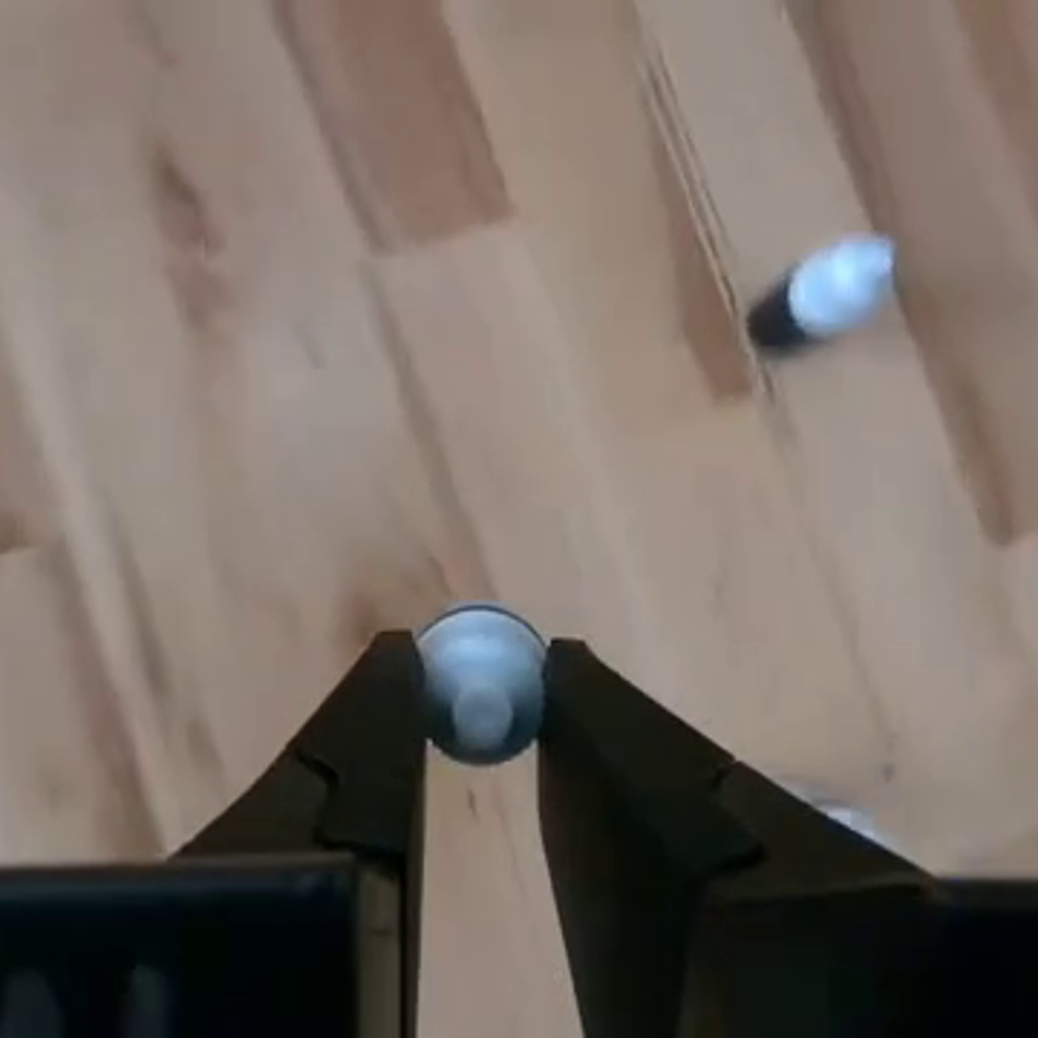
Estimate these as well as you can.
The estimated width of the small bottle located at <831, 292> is 1.8 centimetres.
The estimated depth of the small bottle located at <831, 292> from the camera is 20.3 centimetres.
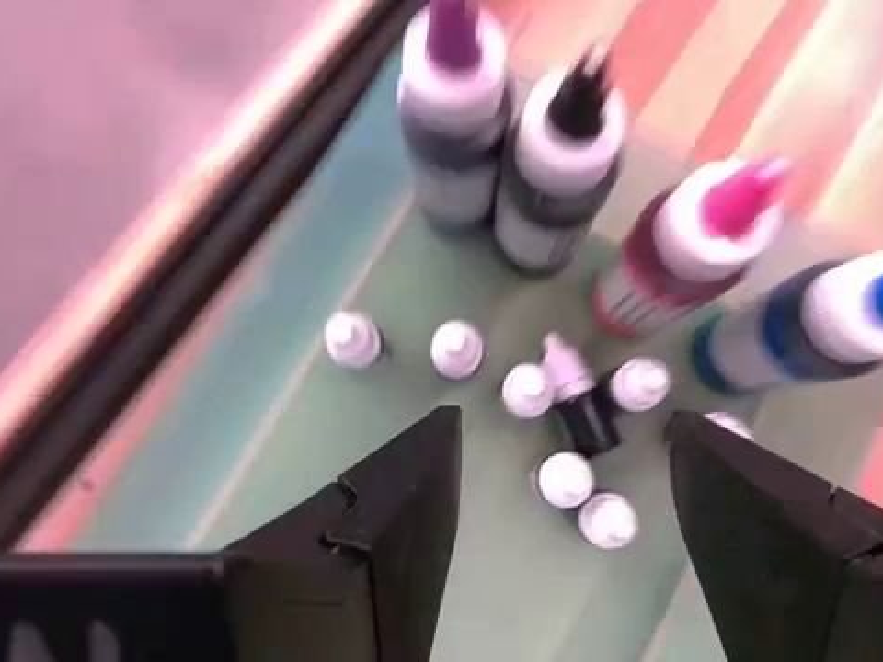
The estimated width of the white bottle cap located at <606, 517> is 1.8 centimetres.
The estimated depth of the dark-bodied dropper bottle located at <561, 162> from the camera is 16.0 centimetres.
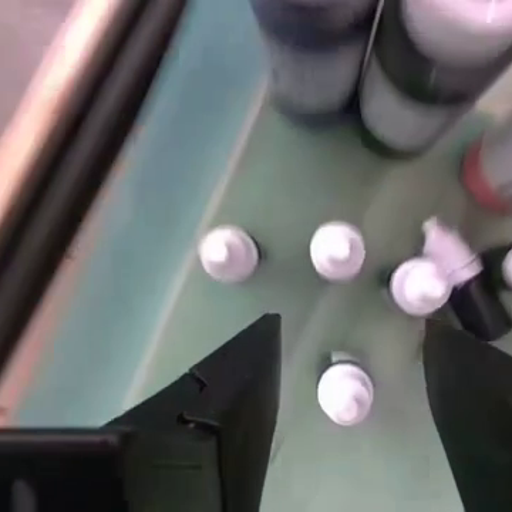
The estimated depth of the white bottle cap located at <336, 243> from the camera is 13.8 centimetres.
